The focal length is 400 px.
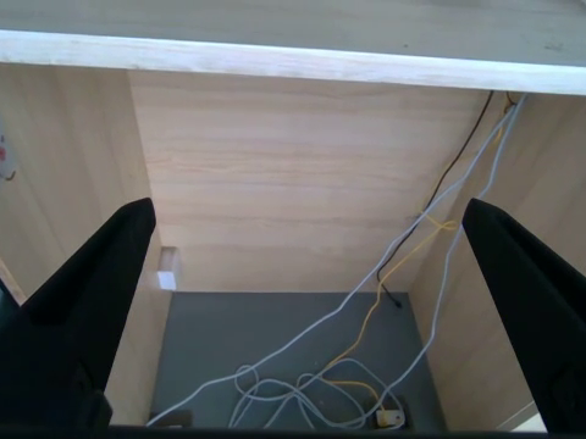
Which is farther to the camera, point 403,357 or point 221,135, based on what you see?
point 403,357

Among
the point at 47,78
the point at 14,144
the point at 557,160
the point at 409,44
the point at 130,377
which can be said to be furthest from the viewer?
the point at 130,377

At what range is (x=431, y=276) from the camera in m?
1.159

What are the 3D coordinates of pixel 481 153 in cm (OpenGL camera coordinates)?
(42.2, 14.8, -92.4)

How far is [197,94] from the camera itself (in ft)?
2.601

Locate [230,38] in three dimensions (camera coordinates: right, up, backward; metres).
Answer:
(-0.034, 0.098, -0.221)

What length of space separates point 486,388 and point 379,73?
915 mm

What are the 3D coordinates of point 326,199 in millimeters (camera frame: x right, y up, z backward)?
(84, 48, -1016)

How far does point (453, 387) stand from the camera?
1049 millimetres

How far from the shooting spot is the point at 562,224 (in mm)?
724

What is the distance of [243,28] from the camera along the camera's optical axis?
0.781ft

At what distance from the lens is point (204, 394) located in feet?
3.467

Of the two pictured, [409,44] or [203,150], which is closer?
[409,44]

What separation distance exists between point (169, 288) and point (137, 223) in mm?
1012

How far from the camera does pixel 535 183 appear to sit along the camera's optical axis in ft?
2.574

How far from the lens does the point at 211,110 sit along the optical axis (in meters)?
0.819

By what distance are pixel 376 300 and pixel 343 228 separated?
0.314 meters

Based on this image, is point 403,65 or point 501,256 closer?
point 501,256

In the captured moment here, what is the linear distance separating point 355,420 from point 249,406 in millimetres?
277

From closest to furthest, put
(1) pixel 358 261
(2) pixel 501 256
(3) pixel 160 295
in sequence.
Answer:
(2) pixel 501 256 < (3) pixel 160 295 < (1) pixel 358 261

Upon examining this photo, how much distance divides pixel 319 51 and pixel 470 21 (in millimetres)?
151

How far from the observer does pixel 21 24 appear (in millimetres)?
211

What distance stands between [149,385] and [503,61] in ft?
3.375
